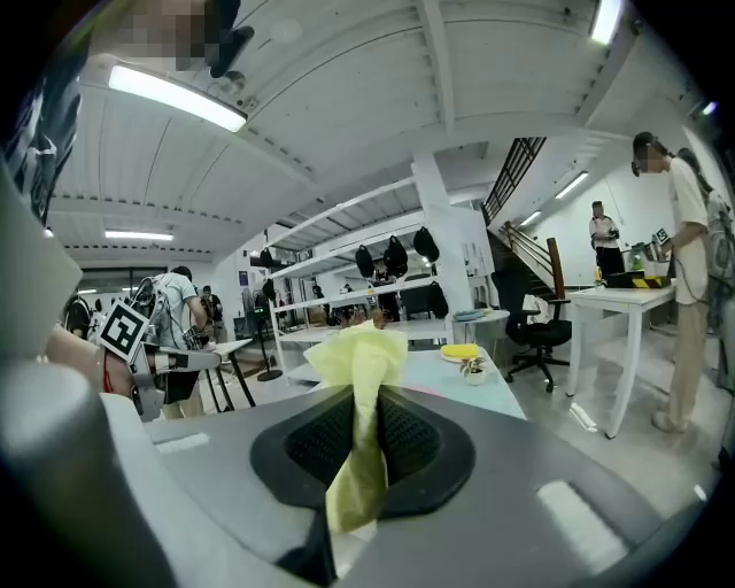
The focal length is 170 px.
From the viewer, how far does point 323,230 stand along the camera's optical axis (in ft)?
6.505

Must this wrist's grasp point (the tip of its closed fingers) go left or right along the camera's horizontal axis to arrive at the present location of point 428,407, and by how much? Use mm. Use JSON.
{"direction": "right", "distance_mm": 37}

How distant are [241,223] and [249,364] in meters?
2.767

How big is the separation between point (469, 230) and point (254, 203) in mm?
4309

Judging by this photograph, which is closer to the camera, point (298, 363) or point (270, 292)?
point (270, 292)

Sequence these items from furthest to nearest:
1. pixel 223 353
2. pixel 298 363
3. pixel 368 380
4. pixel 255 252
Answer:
pixel 255 252
pixel 298 363
pixel 223 353
pixel 368 380

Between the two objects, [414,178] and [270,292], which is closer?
[414,178]

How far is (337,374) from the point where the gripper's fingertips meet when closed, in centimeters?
1.5

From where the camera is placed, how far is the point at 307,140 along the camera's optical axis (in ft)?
5.203

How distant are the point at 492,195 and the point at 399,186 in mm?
5874

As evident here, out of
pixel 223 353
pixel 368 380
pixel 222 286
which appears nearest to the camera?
pixel 368 380

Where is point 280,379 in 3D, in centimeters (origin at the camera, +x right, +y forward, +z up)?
(-125.1, 227.0, -120.9)

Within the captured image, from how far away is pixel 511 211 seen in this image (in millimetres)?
3990

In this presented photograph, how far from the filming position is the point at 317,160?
76.91 inches

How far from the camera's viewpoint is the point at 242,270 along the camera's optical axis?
15.121 feet

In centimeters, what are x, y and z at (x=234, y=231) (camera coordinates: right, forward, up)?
(-263.9, 288.8, 133.6)

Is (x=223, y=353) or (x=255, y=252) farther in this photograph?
(x=255, y=252)

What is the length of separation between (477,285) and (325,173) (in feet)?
11.997

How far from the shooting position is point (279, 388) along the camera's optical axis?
198.8cm

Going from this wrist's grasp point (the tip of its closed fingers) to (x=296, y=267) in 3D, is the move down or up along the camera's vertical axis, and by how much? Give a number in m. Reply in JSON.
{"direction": "up", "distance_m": 0.389}

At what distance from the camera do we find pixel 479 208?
5.571 metres

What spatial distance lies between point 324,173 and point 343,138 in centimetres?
64.0

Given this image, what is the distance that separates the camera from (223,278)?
401.9 centimetres

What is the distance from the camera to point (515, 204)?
3.675m

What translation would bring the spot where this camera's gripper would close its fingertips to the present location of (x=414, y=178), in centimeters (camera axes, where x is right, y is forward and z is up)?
(40.7, 114.1, 104.1)

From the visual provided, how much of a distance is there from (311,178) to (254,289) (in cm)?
411.8

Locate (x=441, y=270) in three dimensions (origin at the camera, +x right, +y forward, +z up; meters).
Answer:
(0.559, 1.213, 0.200)
